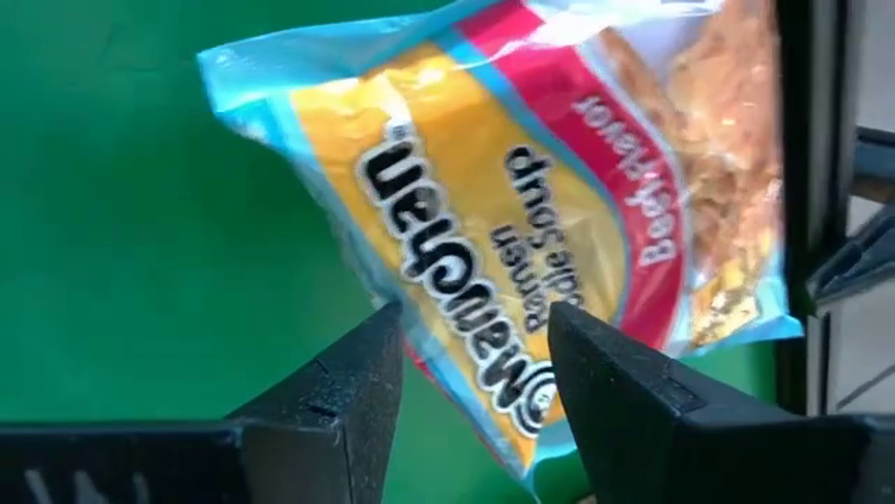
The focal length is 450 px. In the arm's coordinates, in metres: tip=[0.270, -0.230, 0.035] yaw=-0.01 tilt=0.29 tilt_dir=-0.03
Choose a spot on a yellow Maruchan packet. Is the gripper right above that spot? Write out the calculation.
Yellow Maruchan packet: at (561, 240)
Spot straight below the gripper: (479, 318)
Gap right in the picture ≈ 0.018 m
Gap up in the picture ≈ 0.021 m
Picture right, in the arm's axes = (cos(yaw), sin(yaw)) = (cos(-0.01), sin(-0.01)) = (1.000, -0.010)
Picture up, in the arm's axes = (-sin(yaw), cos(yaw)) = (0.010, 1.000)
Move = gap right · picture right + gap up · picture up = 0.018 · (1.000, -0.010) + 0.021 · (0.010, 1.000) = (0.018, 0.021) m
Target = tip + move = (0.270, -0.230) + (0.018, 0.021) = (0.288, -0.209) m
Distance to move = √(0.018² + 0.021²) = 0.028 m
Lined up (within 0.02 m)? 0.028 ≥ 0.02, so no
